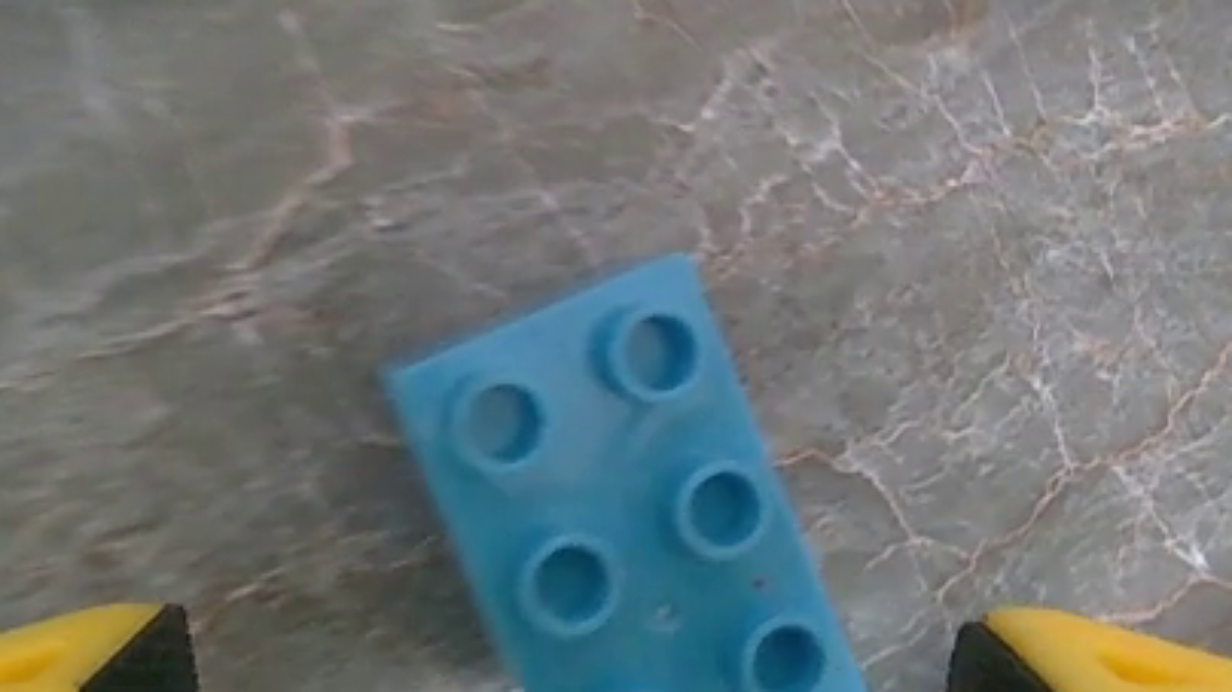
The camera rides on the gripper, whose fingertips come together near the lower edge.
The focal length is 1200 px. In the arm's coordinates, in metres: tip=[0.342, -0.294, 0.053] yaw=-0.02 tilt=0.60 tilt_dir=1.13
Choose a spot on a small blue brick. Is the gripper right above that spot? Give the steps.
Small blue brick: at (590, 449)
Spot straight below the gripper: (521, 614)
Gap right in the image ≈ 0.007 m
Gap up in the image ≈ 0.015 m
Image right, in the arm's axes = (cos(yaw), sin(yaw)) = (cos(-0.02), sin(-0.02)) = (1.000, -0.020)
Image up, in the arm's axes = (-sin(yaw), cos(yaw)) = (0.020, 1.000)
Move = gap right * image right + gap up * image up = 0.007 * (1.000, -0.020) + 0.015 * (0.020, 1.000) = (0.007, 0.015) m
New position = tip + move = (0.342, -0.294) + (0.007, 0.015) = (0.349, -0.279) m
Distance to move = sqrt(0.007^2 + 0.015^2) = 0.017 m
Lined up (within 0.02 m)? 0.017 < 0.02, so yes
